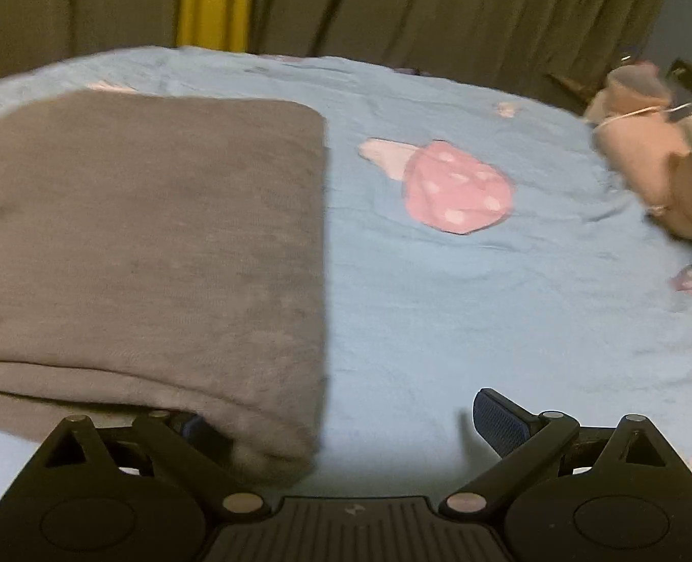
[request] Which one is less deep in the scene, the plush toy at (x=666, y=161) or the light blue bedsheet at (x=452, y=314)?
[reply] The light blue bedsheet sits closer.
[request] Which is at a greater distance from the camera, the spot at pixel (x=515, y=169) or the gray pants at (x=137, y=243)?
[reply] The spot at pixel (x=515, y=169) is the more distant one.
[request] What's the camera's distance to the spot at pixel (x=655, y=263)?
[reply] The depth is 34.1 centimetres.
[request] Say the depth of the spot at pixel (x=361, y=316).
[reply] Its depth is about 22.4 centimetres.
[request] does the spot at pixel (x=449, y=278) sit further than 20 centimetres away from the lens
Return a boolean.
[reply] true
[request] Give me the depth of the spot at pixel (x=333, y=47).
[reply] The spot at pixel (x=333, y=47) sits about 110.2 centimetres away.
